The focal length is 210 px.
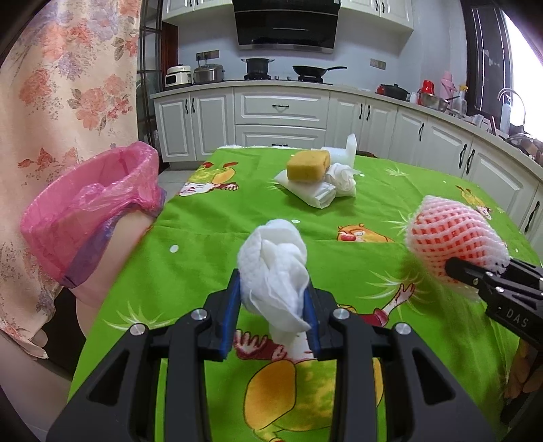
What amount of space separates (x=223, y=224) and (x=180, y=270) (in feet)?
0.247

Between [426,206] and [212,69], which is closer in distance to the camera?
[426,206]

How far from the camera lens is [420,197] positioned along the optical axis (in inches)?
12.17

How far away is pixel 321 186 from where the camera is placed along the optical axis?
26.2 centimetres

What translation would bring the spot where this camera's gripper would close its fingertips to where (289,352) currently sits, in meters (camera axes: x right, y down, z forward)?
(0.014, 0.058, 0.001)

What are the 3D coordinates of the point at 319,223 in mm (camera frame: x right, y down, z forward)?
(59, 0, 246)

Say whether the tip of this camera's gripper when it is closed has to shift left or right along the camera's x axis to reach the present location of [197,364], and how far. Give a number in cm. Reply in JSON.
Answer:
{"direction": "left", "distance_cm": 2.3}

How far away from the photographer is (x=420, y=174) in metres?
0.404

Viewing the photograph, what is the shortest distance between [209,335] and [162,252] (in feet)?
0.537

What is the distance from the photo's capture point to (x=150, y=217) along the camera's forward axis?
244 millimetres

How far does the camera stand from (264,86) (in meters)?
1.351

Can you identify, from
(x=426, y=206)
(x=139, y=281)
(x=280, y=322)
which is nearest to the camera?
(x=280, y=322)

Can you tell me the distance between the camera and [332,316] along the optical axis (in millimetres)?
74

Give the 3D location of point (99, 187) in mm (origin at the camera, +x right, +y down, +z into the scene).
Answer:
(-174, -37, 159)

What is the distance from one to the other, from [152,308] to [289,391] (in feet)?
0.428

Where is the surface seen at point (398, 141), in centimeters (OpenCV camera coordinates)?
(102.9, -66.1, 135.8)

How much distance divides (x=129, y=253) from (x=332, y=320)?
0.228 metres

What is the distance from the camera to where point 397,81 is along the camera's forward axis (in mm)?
1517

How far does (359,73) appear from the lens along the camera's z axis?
5.121ft

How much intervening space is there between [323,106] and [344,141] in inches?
13.22

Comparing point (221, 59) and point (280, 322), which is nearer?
point (280, 322)

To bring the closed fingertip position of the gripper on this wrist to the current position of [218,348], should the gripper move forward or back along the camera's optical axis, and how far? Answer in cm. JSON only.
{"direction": "back", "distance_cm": 6.8}

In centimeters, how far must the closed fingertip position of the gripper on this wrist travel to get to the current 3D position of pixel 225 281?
6.4

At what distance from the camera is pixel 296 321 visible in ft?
0.282

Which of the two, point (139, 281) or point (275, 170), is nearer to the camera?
point (139, 281)

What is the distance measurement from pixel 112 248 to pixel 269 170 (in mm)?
280

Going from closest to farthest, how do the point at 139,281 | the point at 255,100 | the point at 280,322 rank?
the point at 280,322 < the point at 139,281 < the point at 255,100
